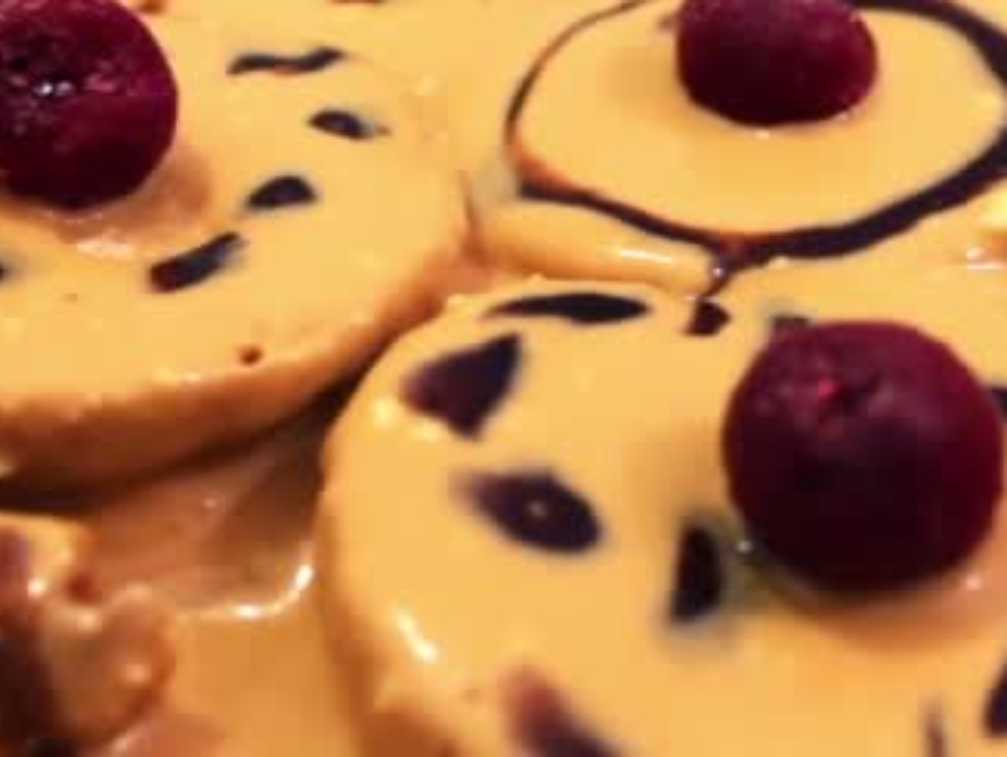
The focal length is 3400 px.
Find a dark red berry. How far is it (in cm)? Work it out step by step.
Pixel: (863, 455)
Endpoints: (733, 393), (993, 514)
Span in the image = sqrt((993 - 733)^2 + (514 - 393)^2) = 287 px
True span ≈ 2.0 cm
Depth = focal length * true span / span in the image = 3400 * 2.0 / 287 = 23.7 cm
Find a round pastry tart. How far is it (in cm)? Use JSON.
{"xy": [801, 115], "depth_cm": 28.7}
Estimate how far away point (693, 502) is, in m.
0.249
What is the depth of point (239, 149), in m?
0.282
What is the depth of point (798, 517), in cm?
23.8
